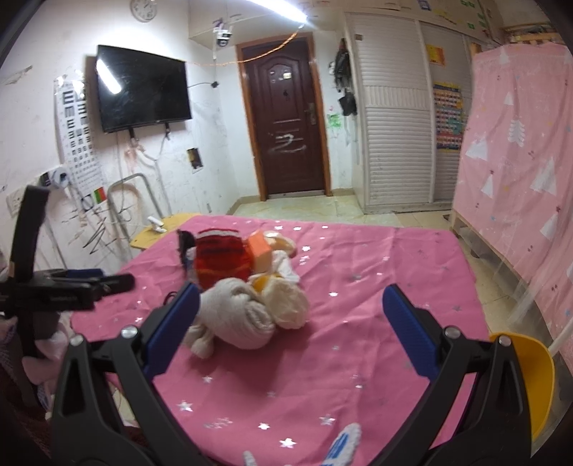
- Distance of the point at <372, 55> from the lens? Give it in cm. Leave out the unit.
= 141.5
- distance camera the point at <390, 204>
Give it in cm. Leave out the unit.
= 204.4
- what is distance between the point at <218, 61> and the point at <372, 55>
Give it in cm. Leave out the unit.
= 177.2
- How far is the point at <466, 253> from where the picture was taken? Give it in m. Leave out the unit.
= 1.276
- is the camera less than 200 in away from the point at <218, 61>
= yes
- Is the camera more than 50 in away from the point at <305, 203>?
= yes
